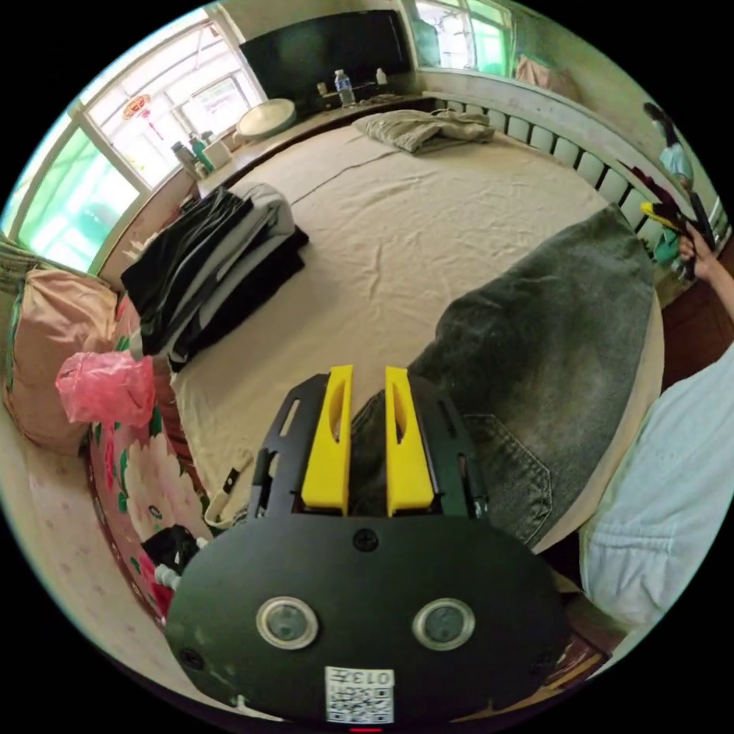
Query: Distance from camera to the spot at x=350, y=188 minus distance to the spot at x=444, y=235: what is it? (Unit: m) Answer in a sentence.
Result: The depth gap between the spot at x=444, y=235 and the farther spot at x=350, y=188 is 0.097 metres.
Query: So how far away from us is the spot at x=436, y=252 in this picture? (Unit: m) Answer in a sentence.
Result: The spot at x=436, y=252 sits 0.341 metres from the camera.
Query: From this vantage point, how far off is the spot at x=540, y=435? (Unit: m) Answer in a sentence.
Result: The distance between the camera and the spot at x=540, y=435 comes out to 0.210 metres.
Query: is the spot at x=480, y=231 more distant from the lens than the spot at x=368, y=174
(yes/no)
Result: No.
